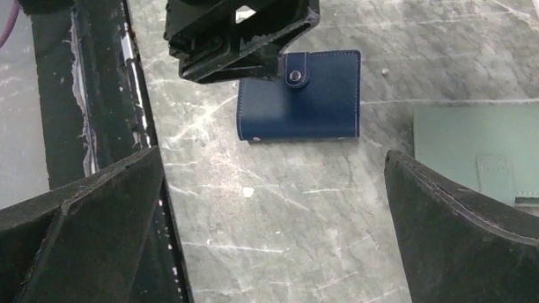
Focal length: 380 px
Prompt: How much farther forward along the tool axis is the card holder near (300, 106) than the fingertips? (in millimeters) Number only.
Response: 127

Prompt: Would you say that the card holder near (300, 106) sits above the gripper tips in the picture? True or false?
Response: true

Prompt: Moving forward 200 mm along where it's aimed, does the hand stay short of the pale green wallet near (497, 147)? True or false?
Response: false

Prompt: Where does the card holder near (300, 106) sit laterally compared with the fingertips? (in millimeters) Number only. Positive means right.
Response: 18

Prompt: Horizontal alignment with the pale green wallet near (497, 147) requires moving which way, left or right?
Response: right

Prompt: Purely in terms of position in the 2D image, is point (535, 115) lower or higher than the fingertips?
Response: higher

